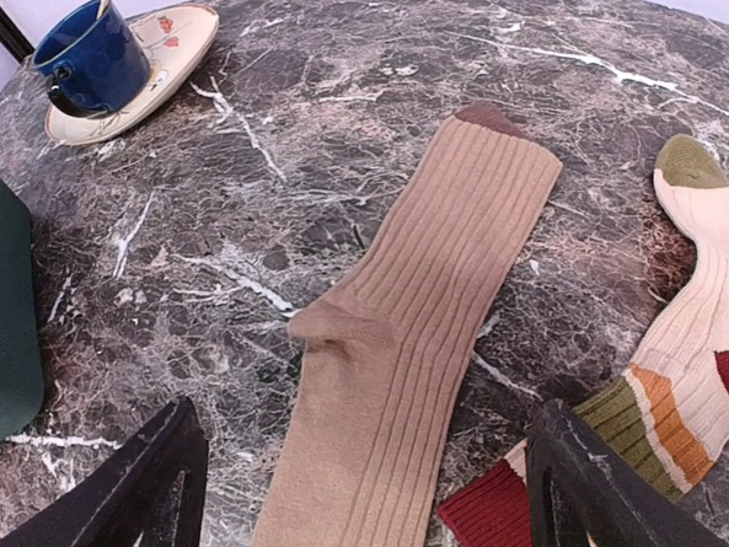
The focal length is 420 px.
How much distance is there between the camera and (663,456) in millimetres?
158

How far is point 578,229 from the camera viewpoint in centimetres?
21.9

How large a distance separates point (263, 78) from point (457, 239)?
0.21 metres

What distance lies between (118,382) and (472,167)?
0.25 meters

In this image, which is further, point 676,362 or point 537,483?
point 676,362

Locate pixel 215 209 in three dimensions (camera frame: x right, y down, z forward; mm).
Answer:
(-98, -42, 264)

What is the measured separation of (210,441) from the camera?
0.20 m

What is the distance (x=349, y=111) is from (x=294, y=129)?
0.134 feet

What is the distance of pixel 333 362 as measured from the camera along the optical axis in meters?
0.21

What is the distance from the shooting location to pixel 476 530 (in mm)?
162

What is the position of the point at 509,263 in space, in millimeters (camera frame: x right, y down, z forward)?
(77, -5, 215)

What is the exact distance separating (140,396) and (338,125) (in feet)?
0.71

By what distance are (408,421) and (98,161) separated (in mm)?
330

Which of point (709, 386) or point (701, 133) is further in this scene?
point (701, 133)

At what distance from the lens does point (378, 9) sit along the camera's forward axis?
1.093 ft

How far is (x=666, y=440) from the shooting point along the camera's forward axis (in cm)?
16.0

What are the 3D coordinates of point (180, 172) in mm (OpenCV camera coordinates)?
(-136, -75, 285)

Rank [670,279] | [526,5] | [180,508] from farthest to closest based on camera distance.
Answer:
[526,5], [670,279], [180,508]

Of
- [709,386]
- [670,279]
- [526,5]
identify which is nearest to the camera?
[709,386]

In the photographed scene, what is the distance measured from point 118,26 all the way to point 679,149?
1.425ft

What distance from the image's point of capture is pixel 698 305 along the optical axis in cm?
17.6

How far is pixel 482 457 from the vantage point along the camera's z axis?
0.18 meters

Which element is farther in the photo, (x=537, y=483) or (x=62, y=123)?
(x=62, y=123)
